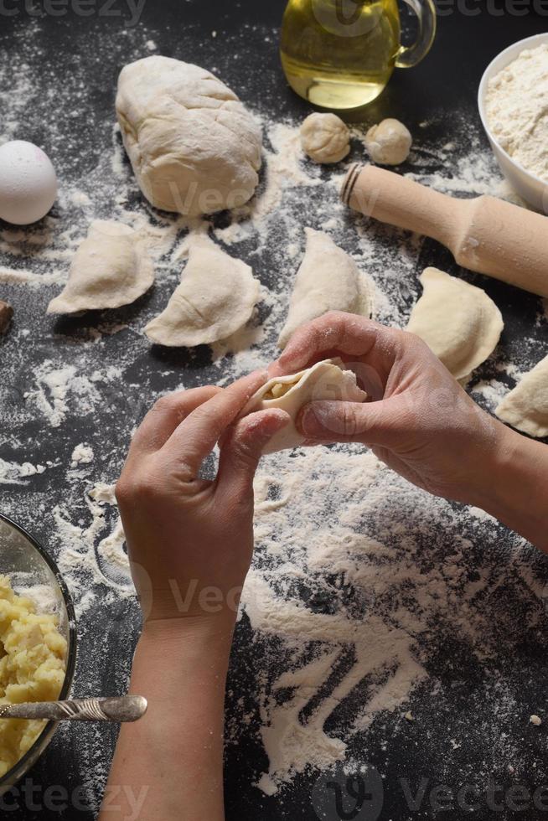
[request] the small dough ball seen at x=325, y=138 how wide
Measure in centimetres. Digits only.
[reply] 3.4
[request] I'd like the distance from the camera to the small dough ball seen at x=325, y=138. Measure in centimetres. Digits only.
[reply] 84.2
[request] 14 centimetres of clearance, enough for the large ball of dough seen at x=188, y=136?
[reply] Yes.
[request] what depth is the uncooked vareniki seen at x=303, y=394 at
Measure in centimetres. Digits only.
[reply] 64.2
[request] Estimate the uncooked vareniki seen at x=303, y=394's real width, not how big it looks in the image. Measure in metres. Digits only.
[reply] 0.041
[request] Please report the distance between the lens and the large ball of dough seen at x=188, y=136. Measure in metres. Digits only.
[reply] 0.809
